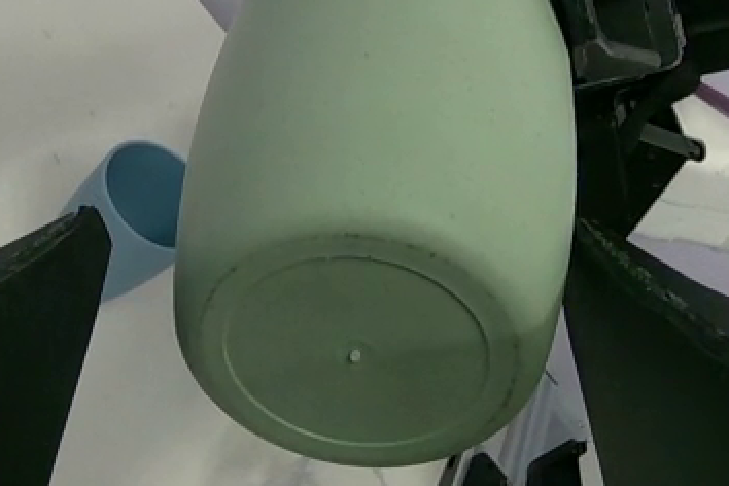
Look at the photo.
- If I poke the left side of the light blue cup at (132, 188), as seen in the image, does it move closer to the pale green cup at (379, 188)?
- Yes.
- Rebuilding this photo as paper cutout layers, should the light blue cup at (132, 188) be placed behind the pale green cup at (379, 188)?
- Yes.
- From the camera's view, a person staring at the pale green cup at (379, 188) hears 'look at the light blue cup at (132, 188)'. Which way do they turn, right or left?
- Left.
- Which of the pale green cup at (379, 188) or the light blue cup at (132, 188) would a ball rolled straight from the camera at constant speed hit first, if aimed at each in turn?
- The pale green cup.
